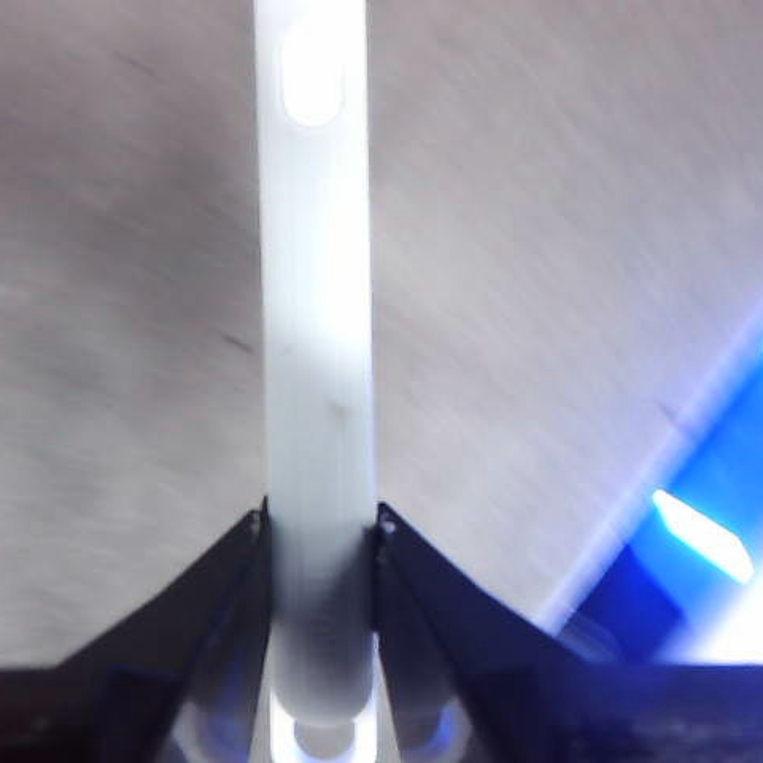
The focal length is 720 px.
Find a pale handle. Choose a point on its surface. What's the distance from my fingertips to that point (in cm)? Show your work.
Where the fingertips would meet: at (327, 555), depth ≈ 12.3 cm
Pale handle: at (318, 352), depth ≈ 11.2 cm
Ahead = object depth - fingertip depth = 11.2 - 12.3 = -1.1 cm
Right of the fingertips ≈ -0.2 cm
Down from the fingertips ≈ -3.4 cm
Distance = sqrt(ahead^2 + right^2 + down^2) = sqrt((-1.1)^2 + (-0.2)^2 + (-3.4)^2) = 3.6 cm
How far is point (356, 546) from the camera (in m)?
0.115
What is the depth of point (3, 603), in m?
0.285
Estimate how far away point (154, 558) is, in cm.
27.7
